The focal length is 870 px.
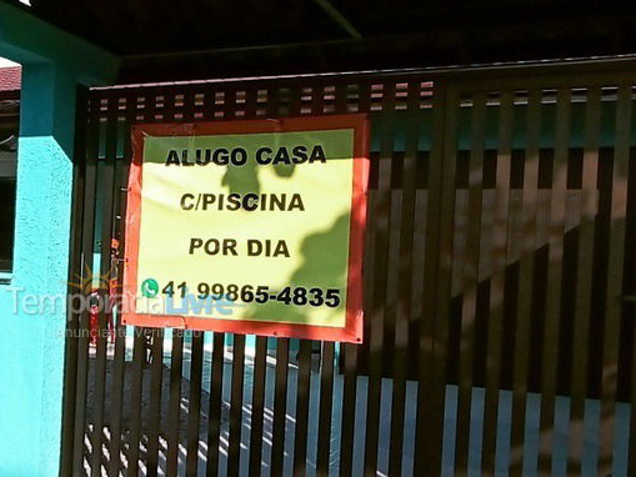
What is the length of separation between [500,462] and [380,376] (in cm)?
274

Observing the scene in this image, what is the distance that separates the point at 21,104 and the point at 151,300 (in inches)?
54.0

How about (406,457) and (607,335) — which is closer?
(607,335)

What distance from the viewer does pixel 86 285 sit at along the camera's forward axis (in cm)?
489

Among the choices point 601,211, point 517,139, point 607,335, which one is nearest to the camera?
point 607,335

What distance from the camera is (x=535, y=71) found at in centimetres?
424

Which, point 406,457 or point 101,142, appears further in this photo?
point 406,457

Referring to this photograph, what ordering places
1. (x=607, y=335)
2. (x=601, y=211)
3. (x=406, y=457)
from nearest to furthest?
(x=607, y=335), (x=601, y=211), (x=406, y=457)

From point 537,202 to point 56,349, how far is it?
8.60ft

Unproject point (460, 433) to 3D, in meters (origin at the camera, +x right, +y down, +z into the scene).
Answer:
(0.64, 0.92, 4.27)

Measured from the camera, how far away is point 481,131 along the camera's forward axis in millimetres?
4294

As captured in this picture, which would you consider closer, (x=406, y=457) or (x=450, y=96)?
(x=450, y=96)

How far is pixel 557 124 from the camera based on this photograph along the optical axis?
4.17 meters

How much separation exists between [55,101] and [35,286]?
3.47 feet

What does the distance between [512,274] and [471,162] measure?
6225 millimetres

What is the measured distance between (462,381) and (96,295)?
6.73ft

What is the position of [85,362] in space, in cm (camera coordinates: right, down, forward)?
(-133, 72, 485)

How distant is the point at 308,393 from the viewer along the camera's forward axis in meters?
4.54

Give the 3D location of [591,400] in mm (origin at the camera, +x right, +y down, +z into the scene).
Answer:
(2814, 1744, 9994)

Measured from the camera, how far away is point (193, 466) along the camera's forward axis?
15.1 ft

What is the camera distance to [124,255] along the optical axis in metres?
4.87

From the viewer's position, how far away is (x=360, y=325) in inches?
173

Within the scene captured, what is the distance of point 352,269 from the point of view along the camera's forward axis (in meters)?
4.43
